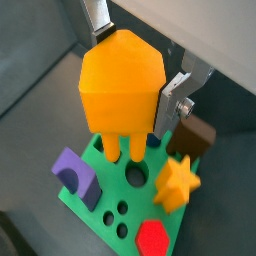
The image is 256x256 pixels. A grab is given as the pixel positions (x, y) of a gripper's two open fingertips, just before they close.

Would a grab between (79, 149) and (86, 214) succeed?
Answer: Yes

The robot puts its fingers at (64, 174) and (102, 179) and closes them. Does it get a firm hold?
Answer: No

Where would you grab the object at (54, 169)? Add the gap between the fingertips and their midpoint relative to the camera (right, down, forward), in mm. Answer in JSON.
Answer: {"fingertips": [[52, 180], [102, 172]], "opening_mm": 84, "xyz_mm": [-79, 61, 261]}

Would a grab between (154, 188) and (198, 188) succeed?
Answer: Yes

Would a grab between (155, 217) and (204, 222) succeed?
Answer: No

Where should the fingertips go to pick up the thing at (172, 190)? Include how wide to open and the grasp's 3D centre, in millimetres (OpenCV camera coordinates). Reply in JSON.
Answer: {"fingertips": [[160, 159], [190, 209]], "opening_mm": 75, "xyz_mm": [84, 70, 264]}

